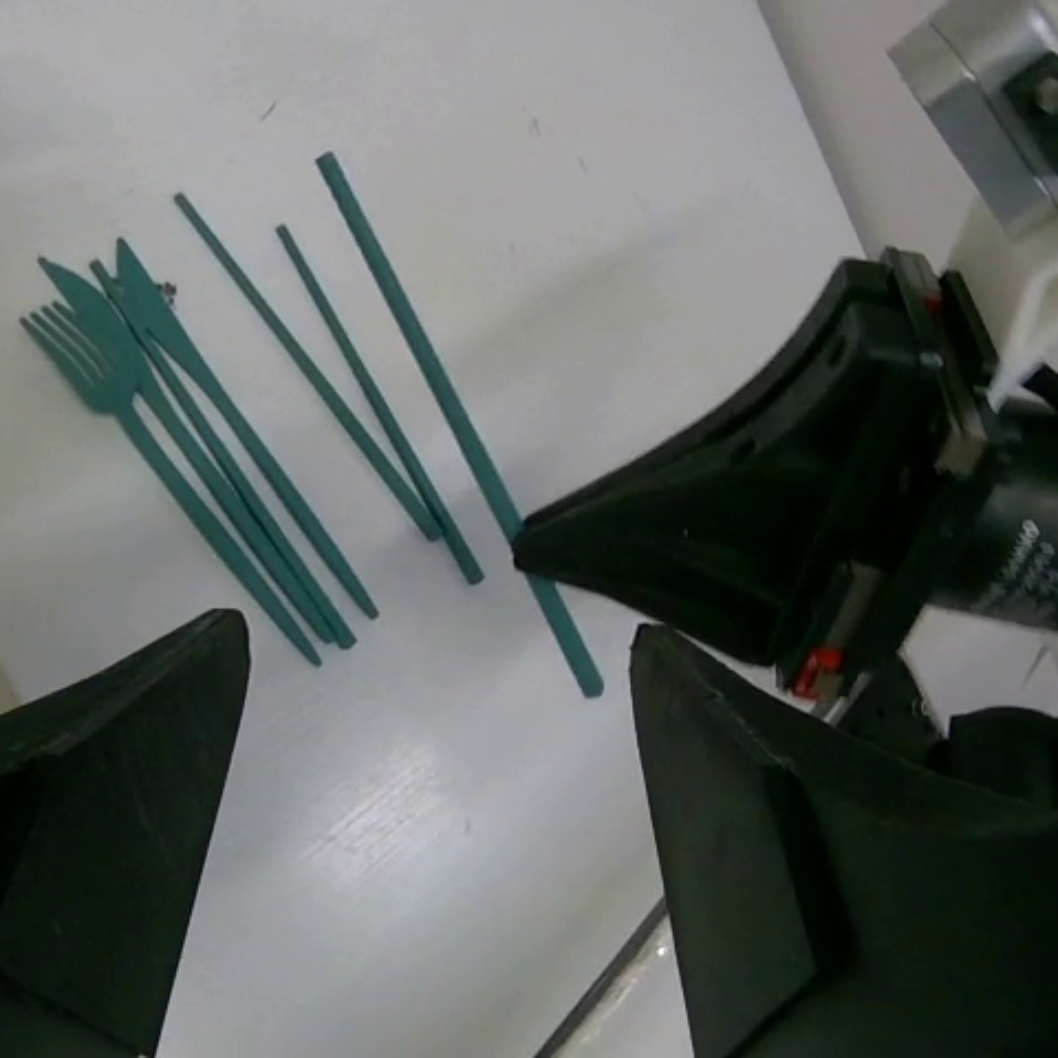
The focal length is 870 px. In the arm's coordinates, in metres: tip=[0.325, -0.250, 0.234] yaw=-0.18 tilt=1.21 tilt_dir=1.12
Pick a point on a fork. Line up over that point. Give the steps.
Fork: pixel (95, 384)
Going straight down, the gripper lands at: (123, 694)
Offset right in the picture: about -0.023 m
Offset up in the picture: about 0.116 m
Picture right, in the arm's axes = (cos(yaw), sin(yaw)) = (cos(-0.18), sin(-0.18)) = (0.984, -0.179)
Picture up, in the arm's axes = (-sin(yaw), cos(yaw)) = (0.179, 0.984)
Move = offset right * picture right + offset up * picture up = -0.023 * (0.984, -0.179) + 0.116 * (0.179, 0.984) = (-0.002, 0.118) m
Target = tip + move = (0.325, -0.250) + (-0.002, 0.118) = (0.323, -0.132) m
Length of the move = sqrt((-0.002)^2 + 0.118^2) = 0.118 m
Already lined up (within 0.02 m)? 0.118 >= 0.02, so no
